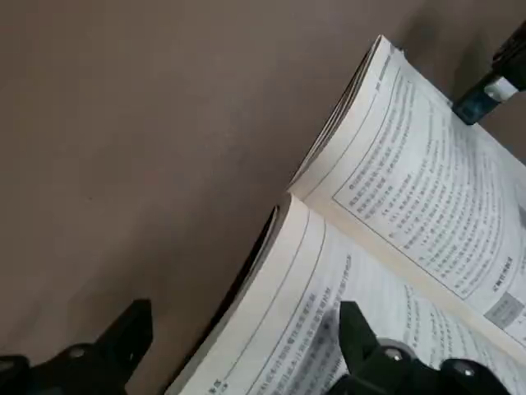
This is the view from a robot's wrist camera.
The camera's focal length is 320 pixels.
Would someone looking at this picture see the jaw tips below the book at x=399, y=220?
yes
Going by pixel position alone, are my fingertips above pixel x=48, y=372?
yes
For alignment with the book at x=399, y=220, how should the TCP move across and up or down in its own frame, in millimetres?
right 91 mm; up 34 mm
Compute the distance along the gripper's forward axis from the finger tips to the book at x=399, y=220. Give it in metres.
0.047 m
